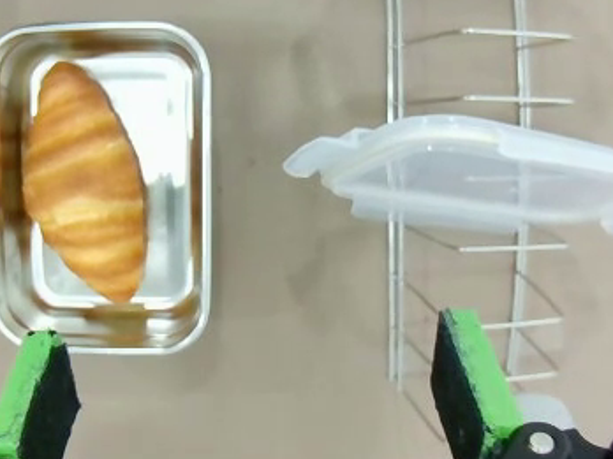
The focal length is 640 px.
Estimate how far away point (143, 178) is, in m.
0.39
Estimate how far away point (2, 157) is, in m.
0.35
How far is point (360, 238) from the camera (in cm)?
40.8
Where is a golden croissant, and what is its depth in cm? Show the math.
Position in the image: (83, 180)
Edge pixels: (84, 69), (84, 280)
Apparent size = 280 − 69 = 211 px
True size ≈ 12.5 cm
Distance from the camera = focal length × true size / apparent size = 640 × 12.5 / 211 = 37.9 cm
